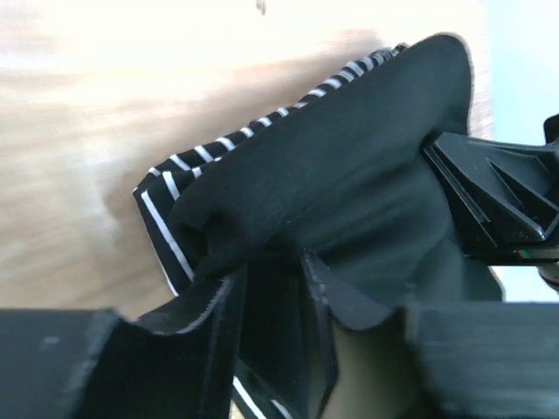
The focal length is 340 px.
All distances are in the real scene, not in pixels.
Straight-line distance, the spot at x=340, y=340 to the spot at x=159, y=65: 12 centimetres.
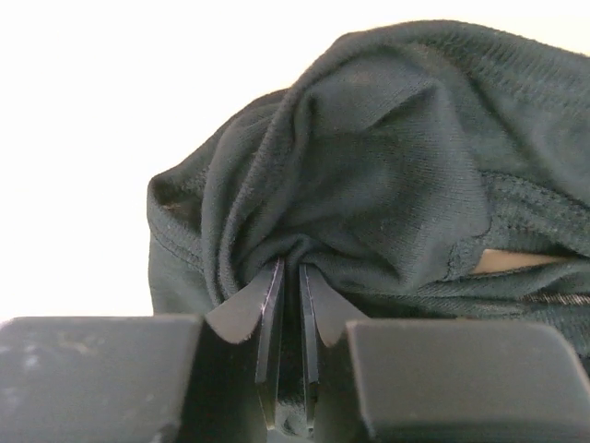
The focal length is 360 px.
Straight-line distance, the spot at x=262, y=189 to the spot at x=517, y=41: 9 centimetres.
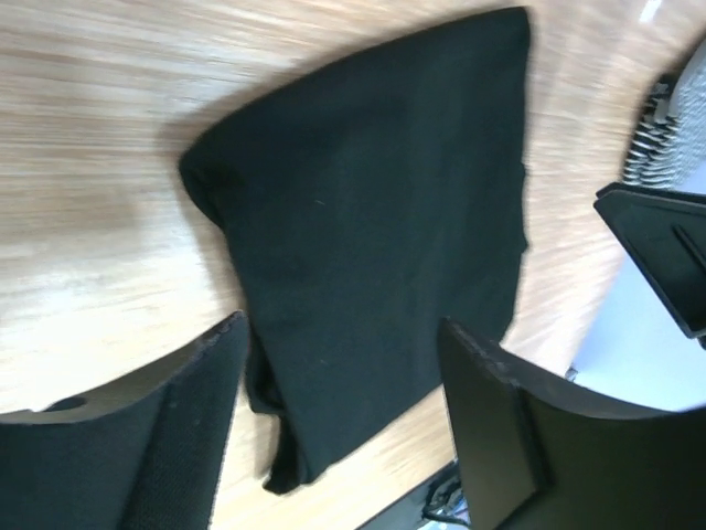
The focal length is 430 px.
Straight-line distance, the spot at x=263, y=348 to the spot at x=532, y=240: 28 centimetres.
